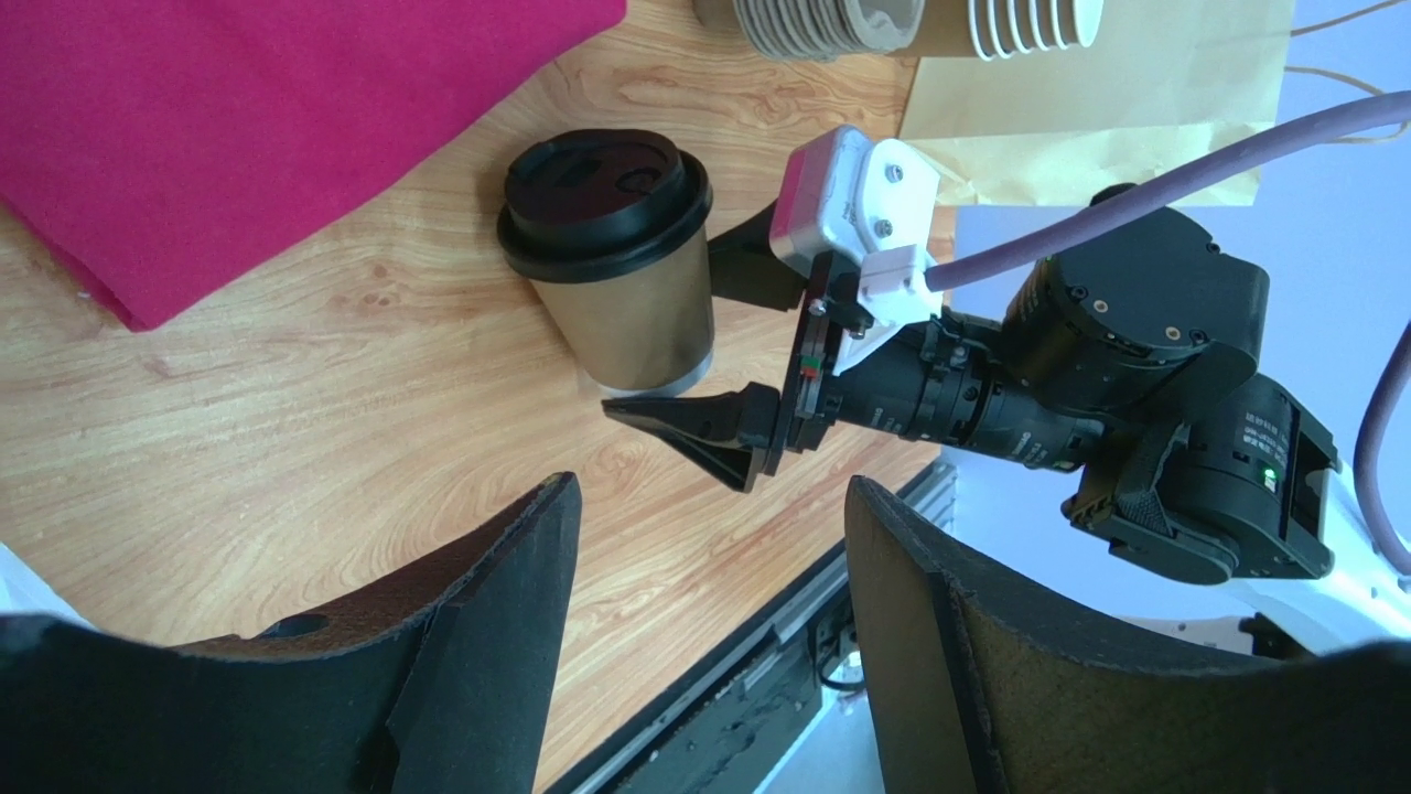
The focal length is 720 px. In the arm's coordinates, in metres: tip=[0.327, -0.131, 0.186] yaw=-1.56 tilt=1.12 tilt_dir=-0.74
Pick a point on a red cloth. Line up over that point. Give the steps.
Red cloth: at (213, 119)
Going straight down, the gripper lands at: (305, 406)
Offset right in the image ~ -0.029 m
Offset up in the image ~ 0.089 m
Image right, in the arm's axes = (cos(yaw), sin(yaw)) = (cos(-1.56), sin(-1.56)) = (0.011, -1.000)
Image up, in the arm's axes = (-sin(yaw), cos(yaw)) = (1.000, 0.011)
Move = offset right * image right + offset up * image up = -0.029 * (0.011, -1.000) + 0.089 * (1.000, 0.011) = (0.089, 0.030) m
Goal = tip + move = (0.327, -0.131) + (0.089, 0.030) = (0.416, -0.101) m
Length of the move = sqrt(0.089**2 + 0.030**2) = 0.094 m
Lined up to begin with (within 0.02 m)? 0.094 >= 0.02, so no
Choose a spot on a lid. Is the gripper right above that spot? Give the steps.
Lid: at (604, 211)
Going straight down, the gripper lands at: (305, 406)
Offset right in the image ~ 0.079 m
Offset up in the image ~ 0.070 m
Image right, in the arm's axes = (cos(yaw), sin(yaw)) = (cos(-1.56), sin(-1.56)) = (0.011, -1.000)
Image up, in the arm's axes = (-sin(yaw), cos(yaw)) = (1.000, 0.011)
Move = offset right * image right + offset up * image up = 0.079 * (0.011, -1.000) + 0.070 * (1.000, 0.011) = (0.071, -0.078) m
Goal = tip + move = (0.327, -0.131) + (0.071, -0.078) = (0.398, -0.209) m
Length of the move = sqrt(0.071**2 + (-0.078)**2) = 0.105 m
Lined up (within 0.02 m)? 0.105 >= 0.02, so no
